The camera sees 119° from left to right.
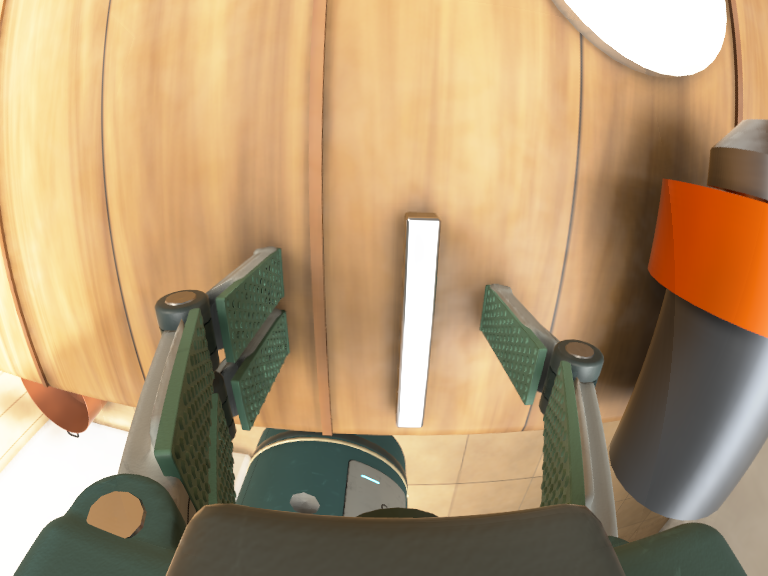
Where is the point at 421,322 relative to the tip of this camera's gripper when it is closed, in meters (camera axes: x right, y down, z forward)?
(0.018, 0.001, 0.002)

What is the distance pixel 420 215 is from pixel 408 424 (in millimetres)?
116

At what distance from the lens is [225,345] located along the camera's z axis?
0.124 m

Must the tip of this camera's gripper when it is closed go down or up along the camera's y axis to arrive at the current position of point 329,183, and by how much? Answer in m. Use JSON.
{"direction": "up", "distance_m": 0.065}

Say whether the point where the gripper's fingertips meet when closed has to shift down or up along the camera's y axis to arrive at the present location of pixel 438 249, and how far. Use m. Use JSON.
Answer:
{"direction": "up", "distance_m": 0.033}

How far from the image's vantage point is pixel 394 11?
0.457 ft

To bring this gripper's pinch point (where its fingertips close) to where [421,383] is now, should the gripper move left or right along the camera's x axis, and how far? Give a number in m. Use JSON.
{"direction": "right", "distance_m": 0.019}

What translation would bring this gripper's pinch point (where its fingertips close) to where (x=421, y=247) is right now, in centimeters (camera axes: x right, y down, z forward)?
(1.6, -3.3, -1.1)

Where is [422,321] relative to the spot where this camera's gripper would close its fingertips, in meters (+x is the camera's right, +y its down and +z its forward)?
(0.018, 0.001, 0.002)

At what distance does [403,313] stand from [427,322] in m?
0.013

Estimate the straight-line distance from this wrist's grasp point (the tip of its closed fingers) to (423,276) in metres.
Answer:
0.028

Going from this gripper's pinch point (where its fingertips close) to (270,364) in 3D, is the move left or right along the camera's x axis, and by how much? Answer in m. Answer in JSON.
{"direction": "left", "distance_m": 0.054}

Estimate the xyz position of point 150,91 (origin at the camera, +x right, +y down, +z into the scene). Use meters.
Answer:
(-0.124, -0.104, 0.150)

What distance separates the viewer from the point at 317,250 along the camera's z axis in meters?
0.177

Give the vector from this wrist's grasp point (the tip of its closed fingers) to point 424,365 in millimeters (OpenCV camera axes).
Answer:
(20, 25, 11)

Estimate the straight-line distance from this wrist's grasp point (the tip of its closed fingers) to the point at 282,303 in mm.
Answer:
57

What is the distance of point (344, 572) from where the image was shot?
1.8cm

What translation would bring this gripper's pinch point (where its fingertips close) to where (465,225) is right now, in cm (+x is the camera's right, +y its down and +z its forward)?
(4.0, -4.6, 0.1)

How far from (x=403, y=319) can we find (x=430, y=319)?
13 millimetres

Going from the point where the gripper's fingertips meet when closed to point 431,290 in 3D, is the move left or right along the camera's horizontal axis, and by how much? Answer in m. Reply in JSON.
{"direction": "right", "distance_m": 0.022}
